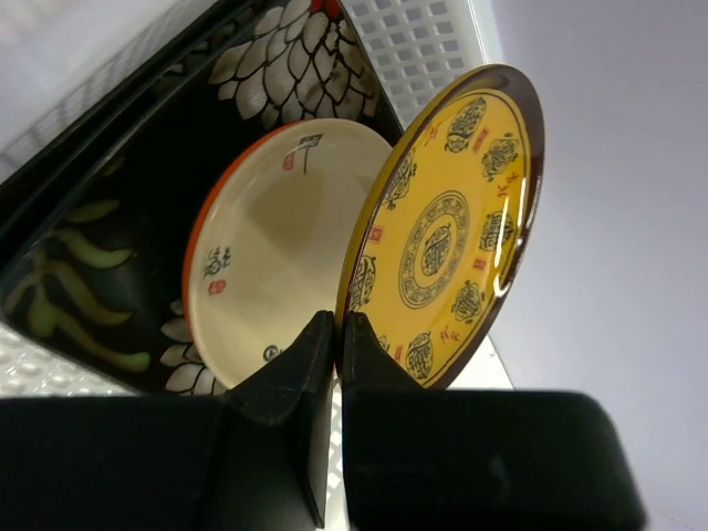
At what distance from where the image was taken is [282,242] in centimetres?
22.2

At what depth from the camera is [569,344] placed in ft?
1.496

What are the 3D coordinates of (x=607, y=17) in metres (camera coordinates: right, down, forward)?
(0.106, -0.108, 0.181)

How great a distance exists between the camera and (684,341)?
1.073ft

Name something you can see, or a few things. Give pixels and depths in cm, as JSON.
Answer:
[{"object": "cream round plate", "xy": [276, 245], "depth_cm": 22.0}]

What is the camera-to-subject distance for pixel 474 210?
192 millimetres

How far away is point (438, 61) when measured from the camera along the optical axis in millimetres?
231

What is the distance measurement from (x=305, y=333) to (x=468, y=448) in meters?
0.088

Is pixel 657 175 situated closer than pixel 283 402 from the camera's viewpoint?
No

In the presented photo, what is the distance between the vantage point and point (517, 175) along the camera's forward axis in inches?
7.78

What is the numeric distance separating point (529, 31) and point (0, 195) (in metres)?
0.235

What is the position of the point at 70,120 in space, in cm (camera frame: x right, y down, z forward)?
(-10.3, -5.5, 15.4)

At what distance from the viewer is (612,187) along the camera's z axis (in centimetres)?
25.3

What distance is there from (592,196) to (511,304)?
0.691 feet

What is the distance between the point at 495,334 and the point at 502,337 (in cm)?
1.2

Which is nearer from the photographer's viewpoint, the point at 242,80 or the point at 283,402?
the point at 283,402

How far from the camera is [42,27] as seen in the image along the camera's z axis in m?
0.105

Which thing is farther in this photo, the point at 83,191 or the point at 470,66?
the point at 470,66
